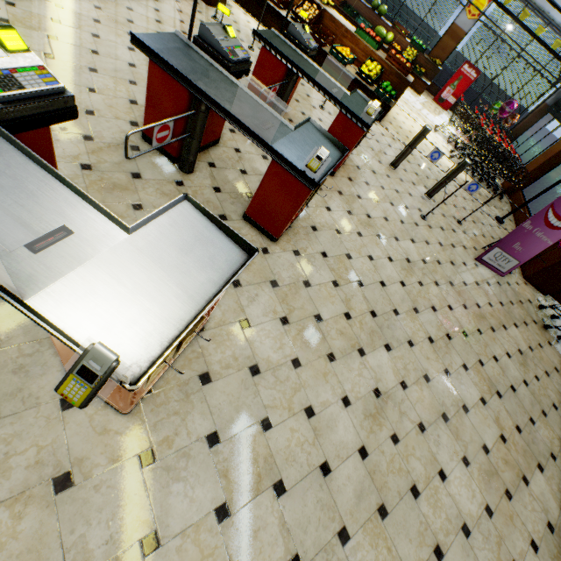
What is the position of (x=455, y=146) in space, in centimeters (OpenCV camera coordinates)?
(608, -465, 976)

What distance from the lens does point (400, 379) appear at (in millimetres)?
3225

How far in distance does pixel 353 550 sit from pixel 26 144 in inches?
141

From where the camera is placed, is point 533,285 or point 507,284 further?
point 533,285

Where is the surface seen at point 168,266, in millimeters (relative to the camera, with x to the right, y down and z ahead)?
(-627, -81, 1574)

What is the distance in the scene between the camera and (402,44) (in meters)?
11.9

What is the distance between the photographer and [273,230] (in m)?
3.27

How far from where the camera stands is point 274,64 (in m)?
4.20

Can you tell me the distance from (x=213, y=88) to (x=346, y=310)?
2.75m

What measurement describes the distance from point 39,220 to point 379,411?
312cm

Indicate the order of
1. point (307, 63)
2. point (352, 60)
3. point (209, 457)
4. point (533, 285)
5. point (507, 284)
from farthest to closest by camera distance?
point (352, 60) → point (533, 285) → point (507, 284) → point (307, 63) → point (209, 457)

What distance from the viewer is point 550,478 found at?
351 centimetres

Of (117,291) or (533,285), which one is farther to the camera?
(533,285)

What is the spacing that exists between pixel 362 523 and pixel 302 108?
661cm

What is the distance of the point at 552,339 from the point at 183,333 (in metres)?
7.31

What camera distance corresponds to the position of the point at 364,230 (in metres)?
4.50

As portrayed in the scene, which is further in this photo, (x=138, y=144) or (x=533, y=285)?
(x=533, y=285)

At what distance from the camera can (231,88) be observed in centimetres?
288

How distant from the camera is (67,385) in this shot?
0.93 metres

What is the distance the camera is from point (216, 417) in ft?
7.10

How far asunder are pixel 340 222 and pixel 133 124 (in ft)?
9.88

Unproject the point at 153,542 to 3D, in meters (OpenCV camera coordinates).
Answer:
(-0.76, 1.56, 1.67)

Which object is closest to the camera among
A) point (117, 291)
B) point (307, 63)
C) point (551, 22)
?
point (117, 291)
